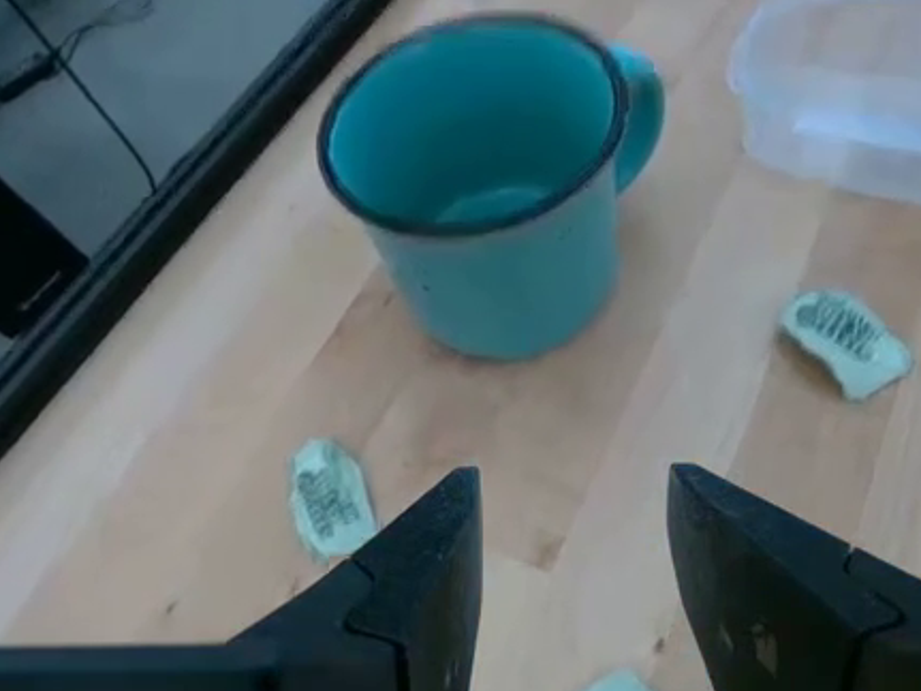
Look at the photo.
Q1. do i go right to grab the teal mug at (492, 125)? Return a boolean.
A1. false

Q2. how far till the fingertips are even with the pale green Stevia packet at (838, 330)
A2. The pale green Stevia packet at (838, 330) is 168 mm ahead.

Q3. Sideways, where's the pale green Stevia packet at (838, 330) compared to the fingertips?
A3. Best guess: 122 mm right.

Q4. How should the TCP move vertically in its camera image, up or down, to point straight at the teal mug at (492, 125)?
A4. Nudge it up.

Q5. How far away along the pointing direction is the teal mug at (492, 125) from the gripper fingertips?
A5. 226 mm.

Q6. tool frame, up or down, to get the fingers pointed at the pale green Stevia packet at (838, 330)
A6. To aim directly at the pale green Stevia packet at (838, 330), the end effector must shift, in its own frame, down.

